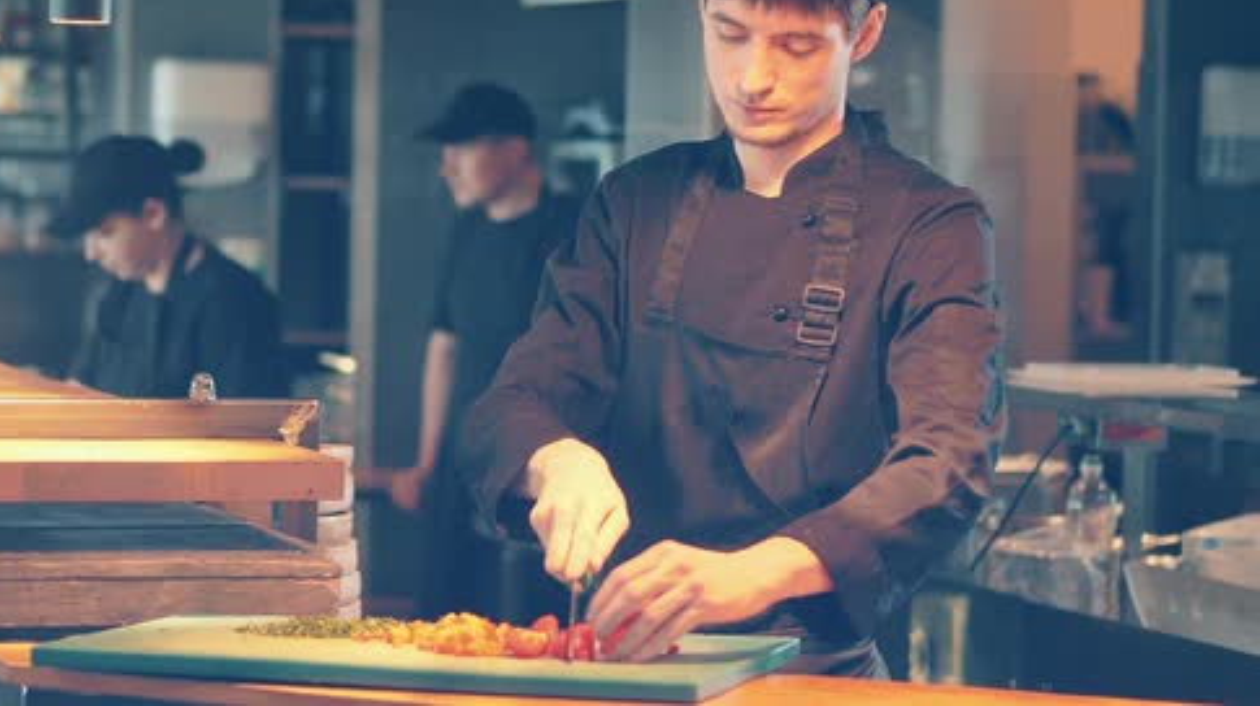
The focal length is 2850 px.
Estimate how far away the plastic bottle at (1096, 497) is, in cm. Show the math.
Edges: (1093, 451), (1093, 555)
Physical size ≈ 17.7 cm
Size in the image = 555 - 451 = 104 px
Distance = focal length × physical size / size in the image = 2850 × 17.7 / 104 = 485.0 cm
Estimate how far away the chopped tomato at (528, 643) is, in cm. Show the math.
Edges: (505, 642), (551, 644)
Physical size ≈ 4.2 cm
Size in the image = √((551 - 505)² + (644 - 642)²) = 46 px
Distance = focal length × physical size / size in the image = 2850 × 4.2 / 46 = 260.2 cm
